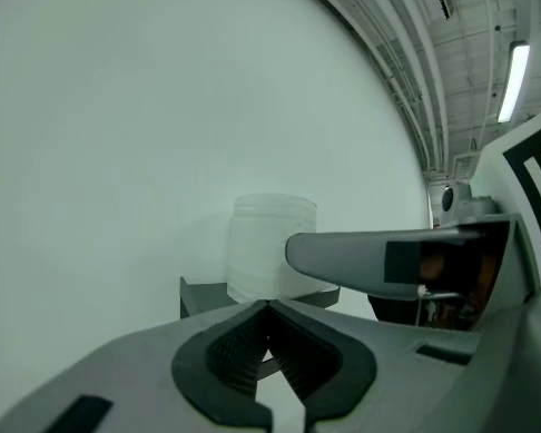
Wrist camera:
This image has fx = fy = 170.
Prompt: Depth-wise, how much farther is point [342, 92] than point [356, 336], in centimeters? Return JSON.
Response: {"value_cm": 38.0}

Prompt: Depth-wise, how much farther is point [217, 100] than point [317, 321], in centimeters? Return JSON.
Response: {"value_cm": 12.7}

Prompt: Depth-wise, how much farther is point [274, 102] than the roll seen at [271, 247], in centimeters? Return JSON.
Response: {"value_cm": 12.5}

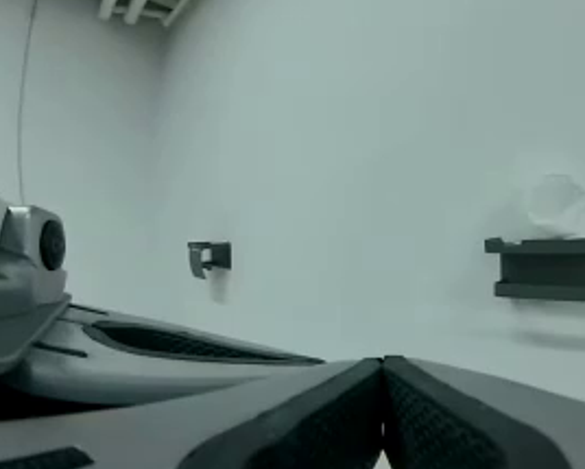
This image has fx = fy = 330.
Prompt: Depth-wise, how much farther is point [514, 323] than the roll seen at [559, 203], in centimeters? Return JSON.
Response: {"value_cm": 12.8}

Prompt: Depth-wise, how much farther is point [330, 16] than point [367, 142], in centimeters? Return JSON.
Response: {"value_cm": 11.3}

